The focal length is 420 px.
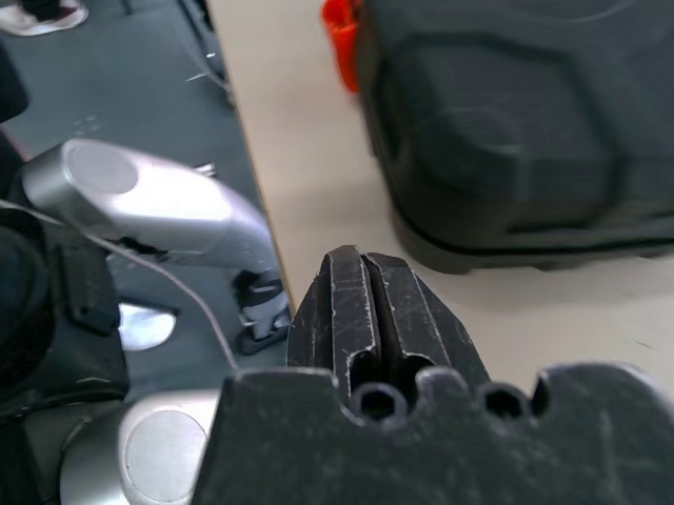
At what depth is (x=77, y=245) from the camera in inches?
12.73

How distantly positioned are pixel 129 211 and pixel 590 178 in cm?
36.2

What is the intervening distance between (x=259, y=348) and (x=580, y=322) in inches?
31.93

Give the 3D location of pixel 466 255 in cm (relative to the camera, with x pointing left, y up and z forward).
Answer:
(-5.1, -0.2, 16.4)

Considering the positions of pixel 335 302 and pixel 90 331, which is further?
pixel 90 331

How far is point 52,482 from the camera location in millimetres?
269

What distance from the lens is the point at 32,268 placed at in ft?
0.896

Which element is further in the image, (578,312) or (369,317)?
(578,312)

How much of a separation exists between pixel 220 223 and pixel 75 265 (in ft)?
0.583

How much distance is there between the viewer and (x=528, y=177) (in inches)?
5.47

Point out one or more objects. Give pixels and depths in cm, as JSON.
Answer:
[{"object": "case", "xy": [506, 137], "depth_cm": 14.5}]

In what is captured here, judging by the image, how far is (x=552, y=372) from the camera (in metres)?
0.062

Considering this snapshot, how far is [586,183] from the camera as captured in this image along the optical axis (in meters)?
0.140

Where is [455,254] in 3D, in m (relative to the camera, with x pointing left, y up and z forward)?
(-0.047, -0.002, 0.166)

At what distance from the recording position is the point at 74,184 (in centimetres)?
34.4

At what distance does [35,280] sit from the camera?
0.271m

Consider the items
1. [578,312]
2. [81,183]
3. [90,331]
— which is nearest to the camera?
[578,312]

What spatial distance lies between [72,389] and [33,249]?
0.327 ft
